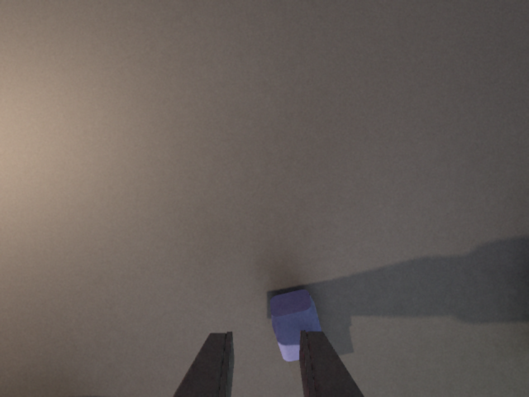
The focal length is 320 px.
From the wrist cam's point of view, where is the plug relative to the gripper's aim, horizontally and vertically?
0.9 cm right, 0.4 cm up
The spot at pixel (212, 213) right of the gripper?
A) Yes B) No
B) No
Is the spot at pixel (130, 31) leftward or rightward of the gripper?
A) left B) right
A) left
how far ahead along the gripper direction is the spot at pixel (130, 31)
1.7 cm
